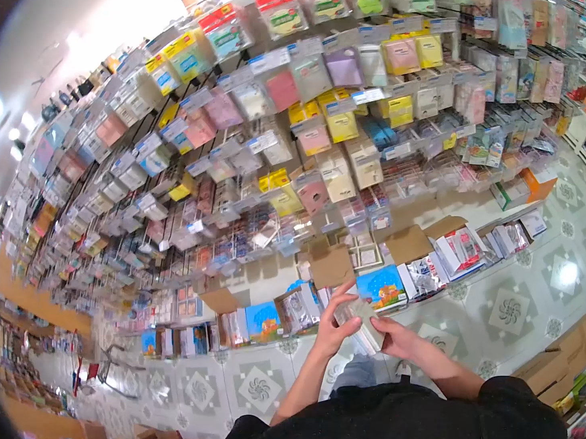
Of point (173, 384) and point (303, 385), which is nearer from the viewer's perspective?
point (303, 385)

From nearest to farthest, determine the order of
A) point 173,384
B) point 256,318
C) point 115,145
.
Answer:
point 115,145 < point 256,318 < point 173,384

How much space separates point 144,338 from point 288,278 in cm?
156.1

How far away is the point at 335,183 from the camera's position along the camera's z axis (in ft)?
2.753

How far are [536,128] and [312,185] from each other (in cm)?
121.1

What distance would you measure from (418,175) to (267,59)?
2.924 feet

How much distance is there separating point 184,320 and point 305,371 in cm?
160.0

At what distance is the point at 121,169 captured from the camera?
622 millimetres

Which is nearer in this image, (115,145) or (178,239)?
(115,145)

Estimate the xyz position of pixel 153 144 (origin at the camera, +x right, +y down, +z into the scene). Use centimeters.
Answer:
(-39.0, -20.3, 57.6)

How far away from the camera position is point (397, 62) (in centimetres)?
53.4

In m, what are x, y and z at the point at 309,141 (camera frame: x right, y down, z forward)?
(0.047, -0.240, 0.730)

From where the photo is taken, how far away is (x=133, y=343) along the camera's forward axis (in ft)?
6.308

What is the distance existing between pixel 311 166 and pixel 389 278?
2.598 ft

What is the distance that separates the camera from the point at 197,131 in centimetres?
64.8

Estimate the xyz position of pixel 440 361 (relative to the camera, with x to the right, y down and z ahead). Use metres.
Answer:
(0.280, 0.284, 0.360)

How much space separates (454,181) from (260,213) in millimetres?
979

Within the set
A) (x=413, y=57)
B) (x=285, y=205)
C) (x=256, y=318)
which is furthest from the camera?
(x=256, y=318)

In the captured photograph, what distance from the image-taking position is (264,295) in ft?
5.277

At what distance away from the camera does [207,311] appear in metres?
1.622

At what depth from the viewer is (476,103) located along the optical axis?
57.9 cm

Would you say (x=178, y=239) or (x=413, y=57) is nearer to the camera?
(x=413, y=57)

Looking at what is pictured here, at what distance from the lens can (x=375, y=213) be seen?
1.033 m
